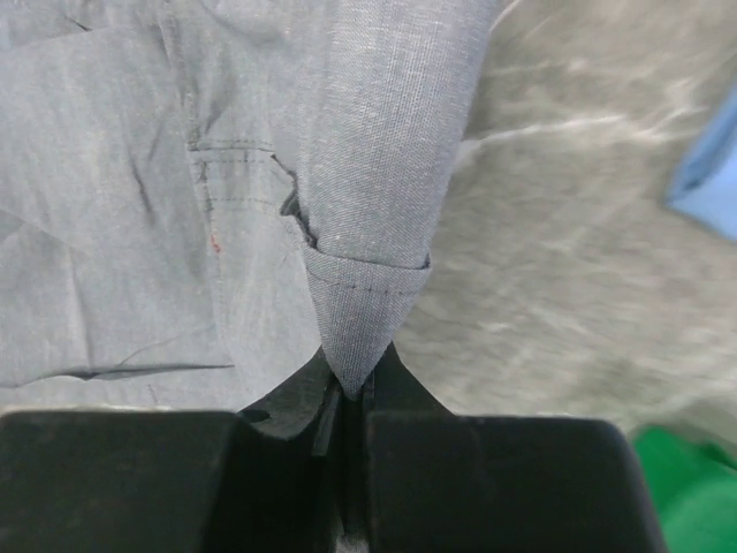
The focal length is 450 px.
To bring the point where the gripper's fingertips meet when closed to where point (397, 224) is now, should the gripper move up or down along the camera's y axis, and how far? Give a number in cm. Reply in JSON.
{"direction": "up", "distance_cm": 2.9}

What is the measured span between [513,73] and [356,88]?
15.5 centimetres

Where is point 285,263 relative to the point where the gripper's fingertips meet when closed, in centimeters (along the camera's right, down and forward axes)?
(-4.4, -2.4, 9.5)

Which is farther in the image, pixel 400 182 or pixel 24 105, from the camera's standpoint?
pixel 24 105

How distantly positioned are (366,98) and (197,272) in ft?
0.618

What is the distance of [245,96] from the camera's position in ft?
0.690

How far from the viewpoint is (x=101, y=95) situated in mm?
207

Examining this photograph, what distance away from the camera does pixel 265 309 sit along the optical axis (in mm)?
255

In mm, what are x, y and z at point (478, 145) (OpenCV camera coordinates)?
(51, -65, 228)

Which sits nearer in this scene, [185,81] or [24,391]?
[185,81]

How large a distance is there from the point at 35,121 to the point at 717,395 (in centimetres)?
42.4

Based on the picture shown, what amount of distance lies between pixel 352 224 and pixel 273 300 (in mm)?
168

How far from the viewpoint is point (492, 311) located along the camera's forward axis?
0.264 meters

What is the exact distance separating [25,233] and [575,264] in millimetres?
295

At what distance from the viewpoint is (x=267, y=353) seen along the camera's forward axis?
0.865ft

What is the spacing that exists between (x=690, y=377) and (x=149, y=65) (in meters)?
0.357

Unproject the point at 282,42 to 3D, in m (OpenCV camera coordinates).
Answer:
(-0.041, -0.101, 0.196)

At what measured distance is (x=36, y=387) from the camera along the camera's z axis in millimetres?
268

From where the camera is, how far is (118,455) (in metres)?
0.032

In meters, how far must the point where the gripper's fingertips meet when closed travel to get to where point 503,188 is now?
0.130

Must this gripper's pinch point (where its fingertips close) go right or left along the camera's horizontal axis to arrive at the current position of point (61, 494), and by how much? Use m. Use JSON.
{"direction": "left", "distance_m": 0.016}

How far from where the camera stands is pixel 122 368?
0.266 metres

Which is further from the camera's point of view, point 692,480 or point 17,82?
point 692,480

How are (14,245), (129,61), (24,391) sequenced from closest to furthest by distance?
(129,61)
(14,245)
(24,391)

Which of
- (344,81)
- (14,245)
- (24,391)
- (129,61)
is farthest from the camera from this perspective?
(24,391)

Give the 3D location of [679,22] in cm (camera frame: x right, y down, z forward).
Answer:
(14.2, -11.8, 21.0)

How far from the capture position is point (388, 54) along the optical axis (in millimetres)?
87
